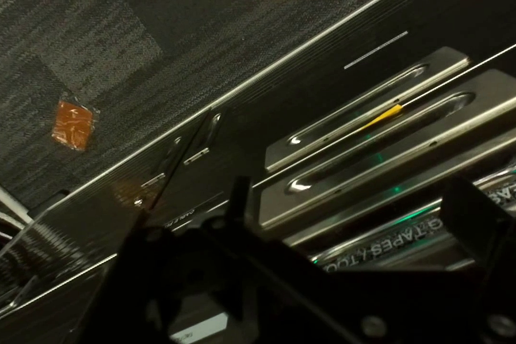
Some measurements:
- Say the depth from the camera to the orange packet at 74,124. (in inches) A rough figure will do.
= 43
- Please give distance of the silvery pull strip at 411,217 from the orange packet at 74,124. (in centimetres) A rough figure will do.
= 117
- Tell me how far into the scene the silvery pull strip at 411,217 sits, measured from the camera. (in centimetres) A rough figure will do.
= 18
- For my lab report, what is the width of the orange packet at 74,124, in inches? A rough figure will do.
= 4
